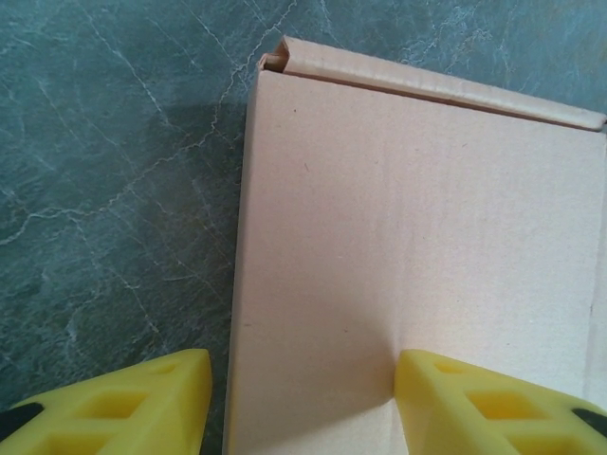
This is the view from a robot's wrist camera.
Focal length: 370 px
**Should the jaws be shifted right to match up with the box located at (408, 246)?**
Yes.

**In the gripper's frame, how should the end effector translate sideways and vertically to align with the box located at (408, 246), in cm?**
2.6 centimetres to the right, then 2.6 centimetres up.

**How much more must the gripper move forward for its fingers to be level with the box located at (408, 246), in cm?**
About 1.4 centimetres.

